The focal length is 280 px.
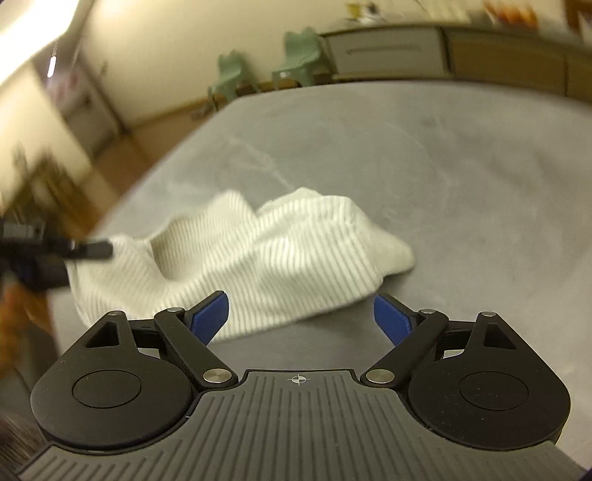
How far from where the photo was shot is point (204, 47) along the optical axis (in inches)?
78.60

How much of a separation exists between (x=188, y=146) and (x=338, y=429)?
570 millimetres

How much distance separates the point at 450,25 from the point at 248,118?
1072 millimetres

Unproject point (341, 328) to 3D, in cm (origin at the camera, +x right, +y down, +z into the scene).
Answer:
(2.5, 5.8, 16.9)

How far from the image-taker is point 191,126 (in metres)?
2.24

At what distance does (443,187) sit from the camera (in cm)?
22.9

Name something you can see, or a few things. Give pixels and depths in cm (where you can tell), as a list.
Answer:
- grey bed sheet [444,167]: 24.5 cm
- white ribbed garment [259,255]

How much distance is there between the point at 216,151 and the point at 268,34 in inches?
72.48

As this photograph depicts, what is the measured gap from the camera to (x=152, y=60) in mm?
2405

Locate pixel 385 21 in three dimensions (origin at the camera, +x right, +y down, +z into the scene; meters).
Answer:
(0.411, -1.072, 1.021)

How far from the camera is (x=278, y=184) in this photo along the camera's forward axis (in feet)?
1.02

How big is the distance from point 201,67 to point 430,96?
2.66 meters

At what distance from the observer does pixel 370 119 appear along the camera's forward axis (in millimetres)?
348

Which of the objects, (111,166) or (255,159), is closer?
(255,159)

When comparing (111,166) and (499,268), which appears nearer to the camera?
(499,268)

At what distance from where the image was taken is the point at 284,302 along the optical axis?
170 mm

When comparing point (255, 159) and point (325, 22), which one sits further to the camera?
point (325, 22)

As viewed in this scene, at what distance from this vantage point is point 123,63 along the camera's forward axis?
2.64 meters
